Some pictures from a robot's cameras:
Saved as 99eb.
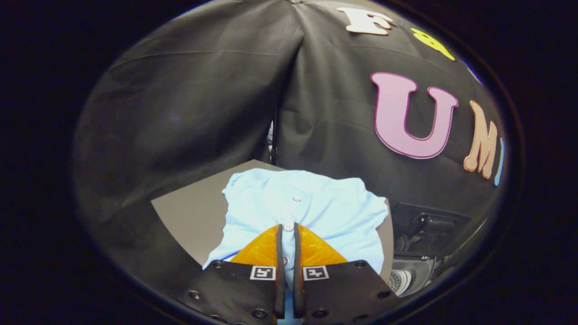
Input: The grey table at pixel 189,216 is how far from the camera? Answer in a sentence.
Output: The grey table at pixel 189,216 has a depth from the camera of 16.8 cm.
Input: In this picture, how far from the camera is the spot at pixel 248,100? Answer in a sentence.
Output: The estimated depth of the spot at pixel 248,100 from the camera is 35.9 cm.
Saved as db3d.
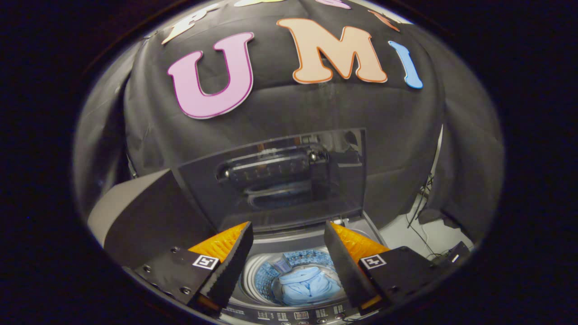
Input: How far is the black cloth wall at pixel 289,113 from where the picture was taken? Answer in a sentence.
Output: The black cloth wall at pixel 289,113 has a depth from the camera of 37.5 cm.
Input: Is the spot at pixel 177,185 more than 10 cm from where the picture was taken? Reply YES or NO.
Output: YES
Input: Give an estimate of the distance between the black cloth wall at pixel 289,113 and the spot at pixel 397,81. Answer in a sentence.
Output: Measured point to point, the black cloth wall at pixel 289,113 and the spot at pixel 397,81 are 41.9 cm apart.
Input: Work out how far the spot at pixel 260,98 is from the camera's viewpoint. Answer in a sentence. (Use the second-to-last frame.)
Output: Looking through the camera, the spot at pixel 260,98 is about 38.8 cm away.
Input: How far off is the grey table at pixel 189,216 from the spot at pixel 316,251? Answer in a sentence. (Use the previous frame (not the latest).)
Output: The real-world distance between the spot at pixel 316,251 and the grey table at pixel 189,216 is approximately 18.6 cm.
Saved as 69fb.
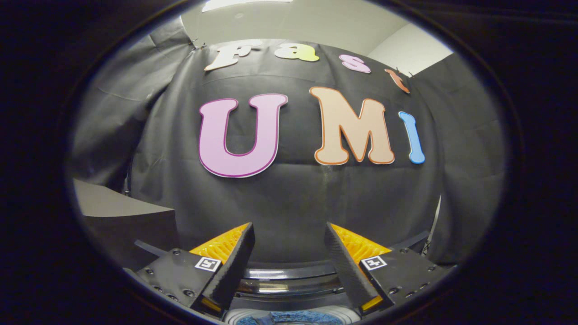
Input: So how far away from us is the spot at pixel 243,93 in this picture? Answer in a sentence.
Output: From where the picture was taken, the spot at pixel 243,93 is about 41.0 cm away.
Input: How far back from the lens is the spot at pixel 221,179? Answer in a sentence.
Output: The camera sees the spot at pixel 221,179 at a depth of 37.3 cm.
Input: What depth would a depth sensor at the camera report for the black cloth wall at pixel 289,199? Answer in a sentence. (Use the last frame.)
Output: The camera is separated from the black cloth wall at pixel 289,199 by 39.1 cm.
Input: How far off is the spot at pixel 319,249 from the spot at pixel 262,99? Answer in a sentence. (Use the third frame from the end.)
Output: Measured in 3D, the distance from the spot at pixel 262,99 to the spot at pixel 319,249 is 44.9 cm.
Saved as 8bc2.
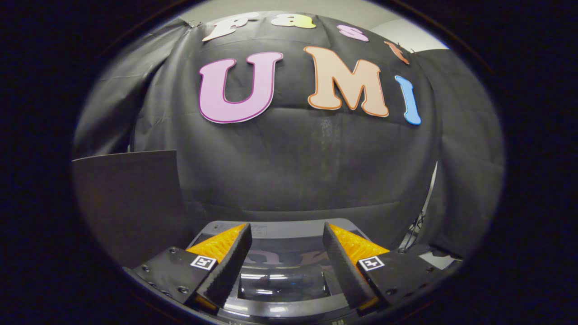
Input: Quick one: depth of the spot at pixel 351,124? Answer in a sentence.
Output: The distance between the camera and the spot at pixel 351,124 comes out to 42.1 cm.
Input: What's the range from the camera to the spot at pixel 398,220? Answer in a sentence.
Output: Along the camera's viewing axis, the spot at pixel 398,220 is 53.0 cm out.
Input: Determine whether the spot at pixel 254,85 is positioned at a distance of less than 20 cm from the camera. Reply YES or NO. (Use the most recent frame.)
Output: NO
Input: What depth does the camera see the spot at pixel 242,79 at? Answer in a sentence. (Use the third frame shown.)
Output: The camera sees the spot at pixel 242,79 at a depth of 41.8 cm.
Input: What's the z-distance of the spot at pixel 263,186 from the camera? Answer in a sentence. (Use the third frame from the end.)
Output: The z-distance from the camera to the spot at pixel 263,186 is 26.4 cm.
